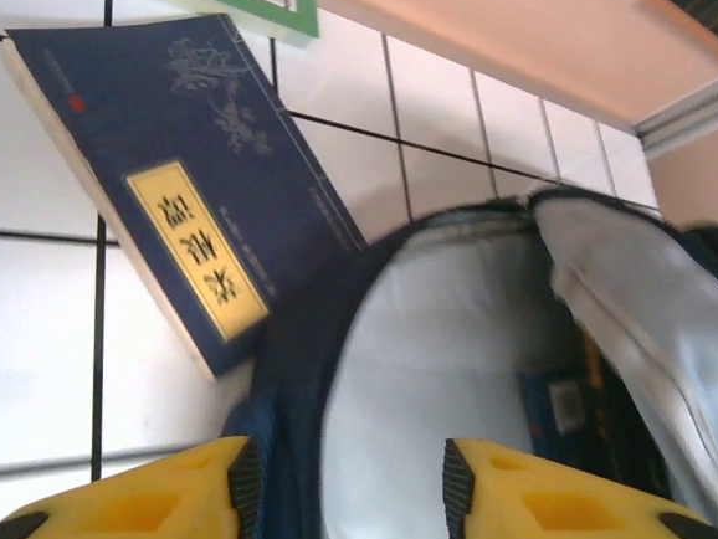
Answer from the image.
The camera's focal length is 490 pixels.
Is the gap between the camera and the point at (188,42) smaller than 40 cm? Answer yes or no. yes
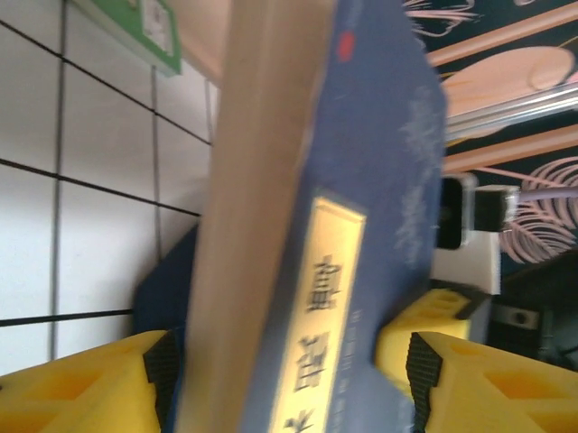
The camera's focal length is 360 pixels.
Is the gap between the camera and the point at (76,265) smaller than 10 cm? Answer yes or no. no
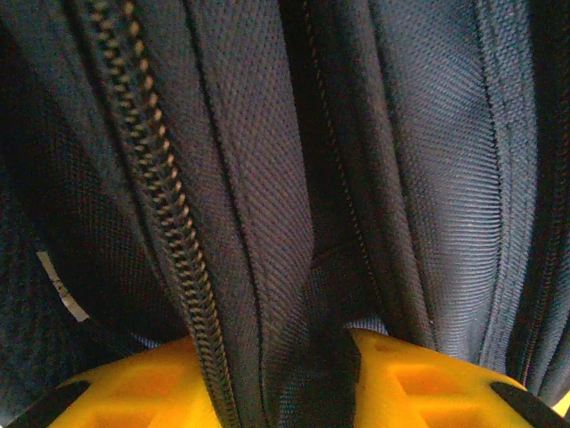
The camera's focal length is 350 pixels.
Is the gap between the camera and the point at (488,17) smaller than 10 cm? Answer yes or no. yes
